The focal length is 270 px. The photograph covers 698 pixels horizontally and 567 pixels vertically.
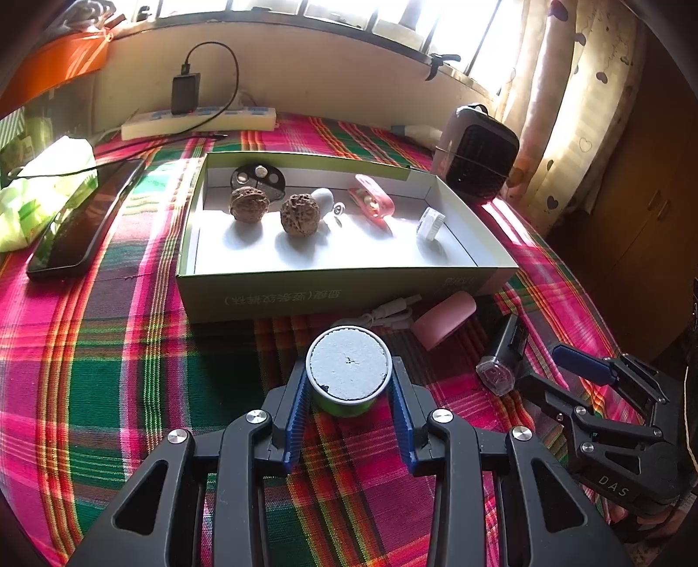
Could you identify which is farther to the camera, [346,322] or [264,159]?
[264,159]

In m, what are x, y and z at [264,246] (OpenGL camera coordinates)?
(-0.057, 0.034, -0.174)

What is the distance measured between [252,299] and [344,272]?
0.047m

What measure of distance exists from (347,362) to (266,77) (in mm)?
529

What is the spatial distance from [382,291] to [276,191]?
0.407ft

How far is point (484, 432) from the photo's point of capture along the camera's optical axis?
72 mm

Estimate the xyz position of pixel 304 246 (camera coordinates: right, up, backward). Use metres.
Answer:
(-0.031, 0.035, -0.185)

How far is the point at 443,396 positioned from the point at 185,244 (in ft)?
0.530

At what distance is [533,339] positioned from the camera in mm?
199

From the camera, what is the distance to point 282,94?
401 mm

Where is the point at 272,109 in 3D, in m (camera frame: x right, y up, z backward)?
(-0.126, 0.308, -0.352)

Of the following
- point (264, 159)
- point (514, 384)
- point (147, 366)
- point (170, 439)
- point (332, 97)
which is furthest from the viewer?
point (332, 97)

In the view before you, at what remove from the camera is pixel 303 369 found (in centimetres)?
10.7

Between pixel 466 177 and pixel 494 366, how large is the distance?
0.274 meters

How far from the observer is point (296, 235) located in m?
0.183

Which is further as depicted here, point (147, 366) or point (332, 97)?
point (332, 97)

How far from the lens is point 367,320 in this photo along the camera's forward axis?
5.89 inches

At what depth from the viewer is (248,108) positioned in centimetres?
33.5

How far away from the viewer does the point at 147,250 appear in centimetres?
14.5

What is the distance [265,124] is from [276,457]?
1.357ft

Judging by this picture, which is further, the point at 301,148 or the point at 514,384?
the point at 301,148

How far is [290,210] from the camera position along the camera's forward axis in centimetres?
17.3

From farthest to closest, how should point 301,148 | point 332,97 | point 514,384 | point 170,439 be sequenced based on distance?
point 332,97
point 301,148
point 514,384
point 170,439
